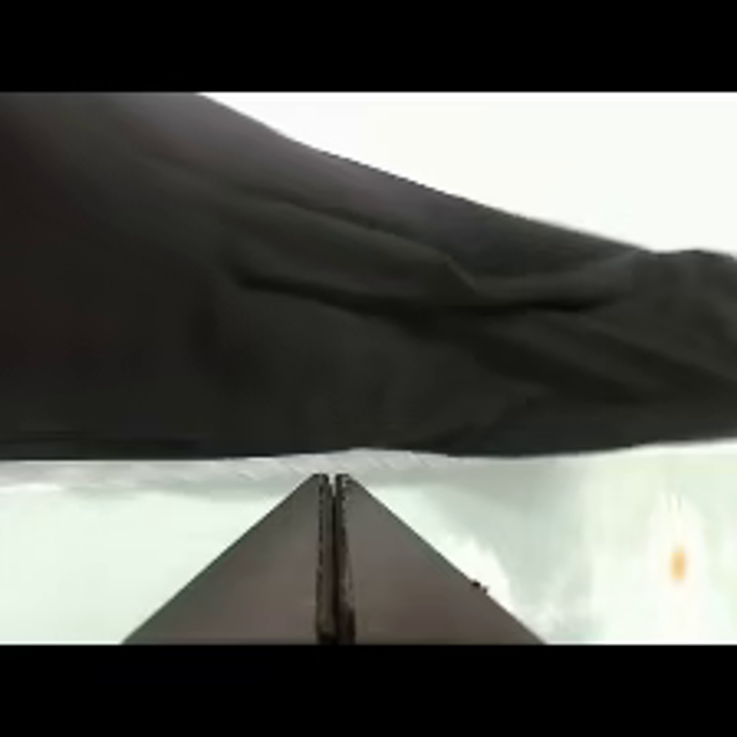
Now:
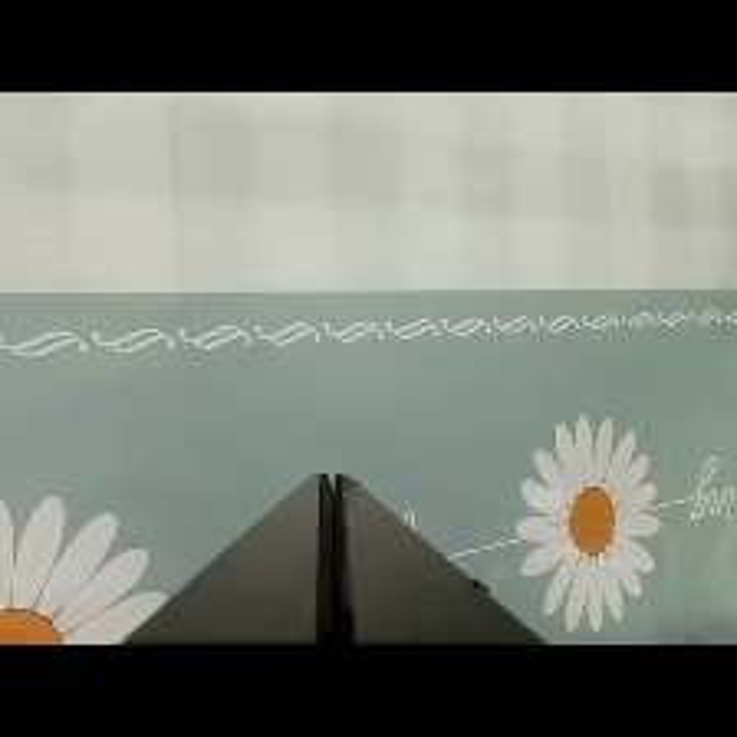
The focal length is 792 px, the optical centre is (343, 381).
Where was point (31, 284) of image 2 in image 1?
out of view
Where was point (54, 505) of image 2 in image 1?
out of view
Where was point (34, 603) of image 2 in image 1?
out of view
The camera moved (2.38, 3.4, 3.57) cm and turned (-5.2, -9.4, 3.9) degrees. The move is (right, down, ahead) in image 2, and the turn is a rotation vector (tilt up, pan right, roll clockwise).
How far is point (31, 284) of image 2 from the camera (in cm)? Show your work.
Same point in image 1: out of view, so can't triangulate
Depth by eye ≈ 29.1 cm
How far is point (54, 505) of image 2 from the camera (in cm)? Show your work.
Same point in image 1: out of view, so can't triangulate
Depth by eye ≈ 29.1 cm
